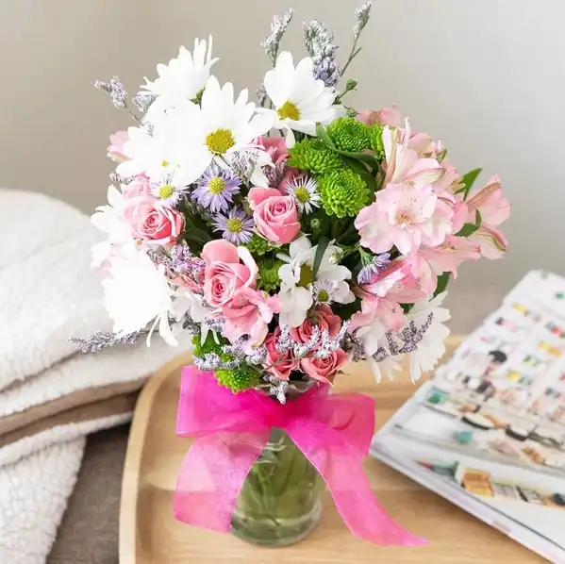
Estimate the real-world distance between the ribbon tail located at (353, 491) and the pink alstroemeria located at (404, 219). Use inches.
about 10.6 inches
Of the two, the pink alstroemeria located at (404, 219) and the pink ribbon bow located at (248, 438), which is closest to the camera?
the pink alstroemeria
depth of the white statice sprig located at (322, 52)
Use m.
about 0.820 metres
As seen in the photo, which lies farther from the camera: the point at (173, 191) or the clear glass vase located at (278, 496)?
the clear glass vase located at (278, 496)
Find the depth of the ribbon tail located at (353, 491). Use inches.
about 37.1 inches
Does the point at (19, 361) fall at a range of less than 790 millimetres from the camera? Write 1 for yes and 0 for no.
0
